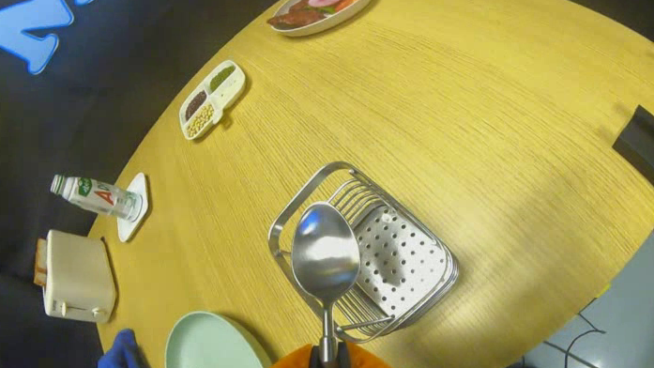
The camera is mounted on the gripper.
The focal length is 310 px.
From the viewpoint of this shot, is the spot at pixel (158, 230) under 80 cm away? yes
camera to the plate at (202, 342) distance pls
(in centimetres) 29.3 cm
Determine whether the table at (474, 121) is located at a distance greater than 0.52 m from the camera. no
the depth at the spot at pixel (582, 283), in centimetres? 14.6 cm
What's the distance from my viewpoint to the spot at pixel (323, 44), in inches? 14.8 in
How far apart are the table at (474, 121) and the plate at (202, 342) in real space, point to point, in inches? 15.2 in
